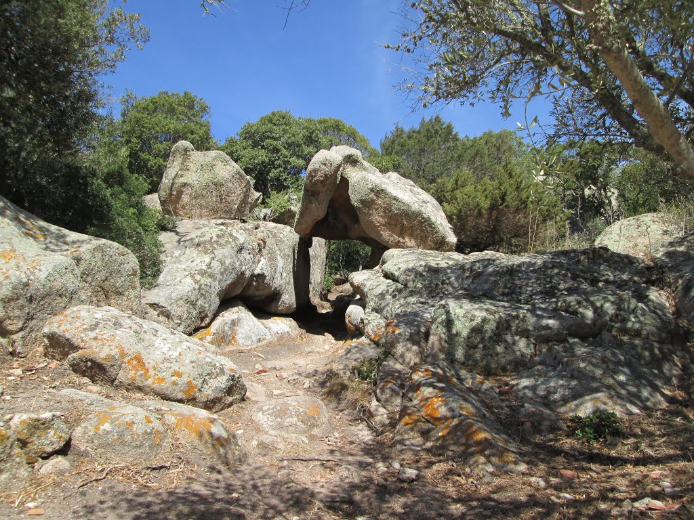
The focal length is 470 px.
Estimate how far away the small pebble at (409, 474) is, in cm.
408.6
